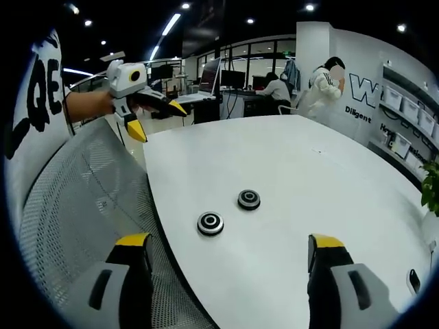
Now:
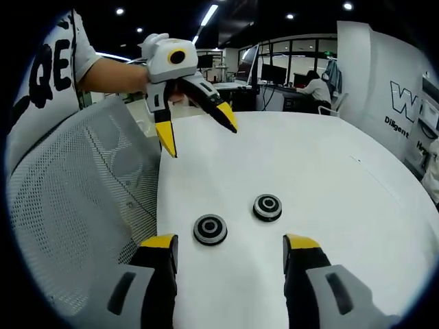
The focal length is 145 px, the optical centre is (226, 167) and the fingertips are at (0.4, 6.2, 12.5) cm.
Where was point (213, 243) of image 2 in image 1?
[214, 233]
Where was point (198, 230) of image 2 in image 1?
[202, 224]
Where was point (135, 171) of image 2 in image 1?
[126, 185]
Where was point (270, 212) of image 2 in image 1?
[251, 202]
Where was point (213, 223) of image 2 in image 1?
[212, 218]
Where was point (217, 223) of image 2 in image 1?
[215, 217]
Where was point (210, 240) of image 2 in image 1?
[212, 231]
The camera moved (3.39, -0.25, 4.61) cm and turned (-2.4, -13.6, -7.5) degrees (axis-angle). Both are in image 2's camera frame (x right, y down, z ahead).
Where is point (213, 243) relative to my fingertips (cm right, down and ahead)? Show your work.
In image 1: (214, 233)
Lens distortion: small
With the camera's turn undone = (214, 233) rotated by (2.4, 13.6, 7.5) degrees = (240, 226)
Shift in x = 240 - 213 = 27 px
Pixels from centre = 240 - 226 = 14 px
Depth = (focal length * move right - pixels from centre * move ahead) / shift = (145 * 3.39 - 14 * 4.61) / 27 = (491.55 - 64.54) / 27 = 427.01 / 27 = 15.8 cm
Right of the camera ≈ -1.6 cm
Down from the camera ≈ 9.1 cm
From the fingertips = (right, down, depth) - fingertips = (-1.6, 9.1, 15.8) - (0.4, 6.2, 12.5) = (-2.0, 2.9, 3.3) cm
Between the fingers? no
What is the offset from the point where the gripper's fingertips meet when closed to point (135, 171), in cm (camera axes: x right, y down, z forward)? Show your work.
In image 1: (126, 185)
Lens distortion: too large to triangulate
Estimated depth ≈ 24.3 cm
Right of the camera ≈ -17.6 cm
Down from the camera ≈ 0.6 cm
From the fingertips = (right, down, depth) - fingertips = (-17.6, 0.6, 24.3) - (0.4, 6.2, 12.5) = (-18.0, -5.6, 11.8) cm
Between the fingers? no
